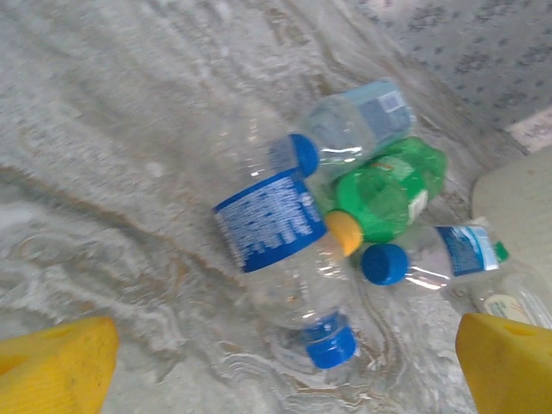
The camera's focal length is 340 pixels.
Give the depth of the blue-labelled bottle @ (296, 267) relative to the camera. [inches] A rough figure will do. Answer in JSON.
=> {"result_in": 7}
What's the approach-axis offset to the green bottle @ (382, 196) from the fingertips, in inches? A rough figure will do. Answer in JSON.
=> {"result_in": 6}
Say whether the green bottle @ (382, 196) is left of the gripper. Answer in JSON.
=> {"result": false}
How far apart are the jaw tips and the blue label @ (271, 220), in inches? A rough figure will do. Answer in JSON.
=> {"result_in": 3}
